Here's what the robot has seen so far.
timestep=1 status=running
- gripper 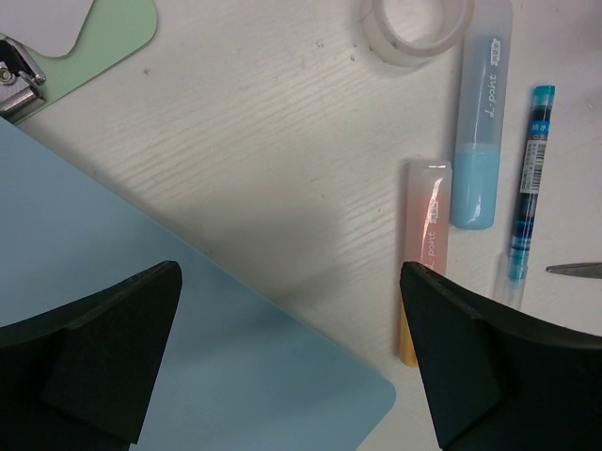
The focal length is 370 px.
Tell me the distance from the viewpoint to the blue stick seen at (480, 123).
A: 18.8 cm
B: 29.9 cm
A
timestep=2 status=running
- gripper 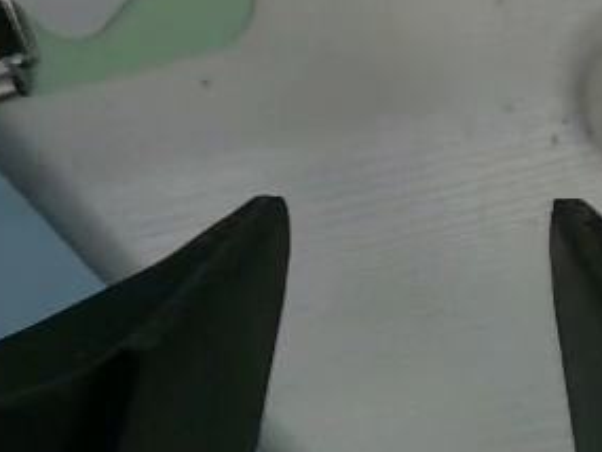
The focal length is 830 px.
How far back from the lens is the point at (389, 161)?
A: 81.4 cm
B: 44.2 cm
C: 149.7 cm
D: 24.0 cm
D
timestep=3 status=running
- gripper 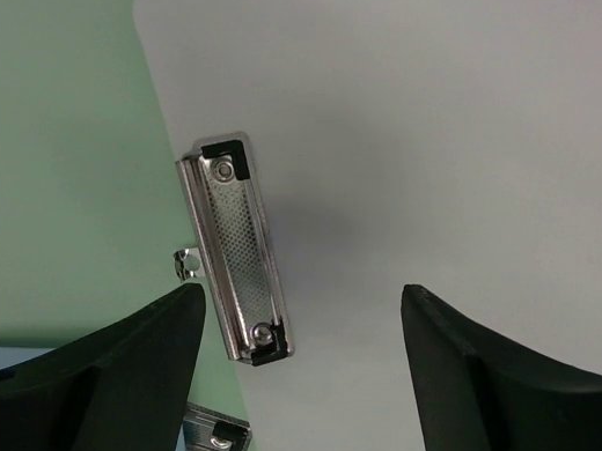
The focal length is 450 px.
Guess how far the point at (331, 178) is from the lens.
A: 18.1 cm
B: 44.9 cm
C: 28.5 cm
A
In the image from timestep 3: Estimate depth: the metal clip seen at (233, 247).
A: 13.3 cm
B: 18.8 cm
B
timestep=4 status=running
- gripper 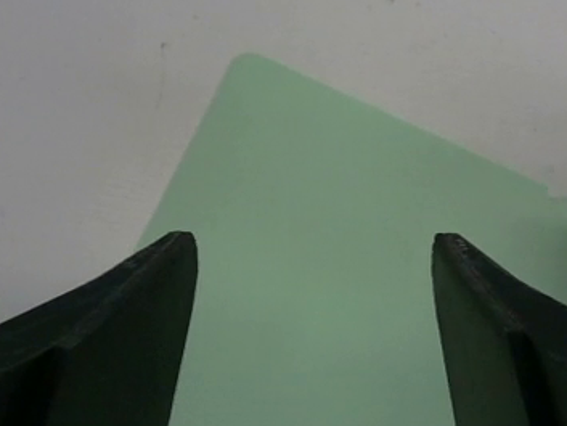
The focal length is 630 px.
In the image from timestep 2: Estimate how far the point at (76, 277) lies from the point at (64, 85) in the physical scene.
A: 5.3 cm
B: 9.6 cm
A
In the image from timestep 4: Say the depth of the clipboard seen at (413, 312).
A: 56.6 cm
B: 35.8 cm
B
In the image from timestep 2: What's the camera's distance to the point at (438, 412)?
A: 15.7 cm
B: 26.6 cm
B
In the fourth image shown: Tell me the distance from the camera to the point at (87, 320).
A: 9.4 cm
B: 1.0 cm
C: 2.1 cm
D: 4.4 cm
A
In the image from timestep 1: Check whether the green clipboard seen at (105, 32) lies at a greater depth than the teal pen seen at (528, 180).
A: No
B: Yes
A
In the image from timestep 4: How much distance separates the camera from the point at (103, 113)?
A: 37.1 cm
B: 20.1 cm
A
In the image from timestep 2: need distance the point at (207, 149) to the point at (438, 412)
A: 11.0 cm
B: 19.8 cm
A
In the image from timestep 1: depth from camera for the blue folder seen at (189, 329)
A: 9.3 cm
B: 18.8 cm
B
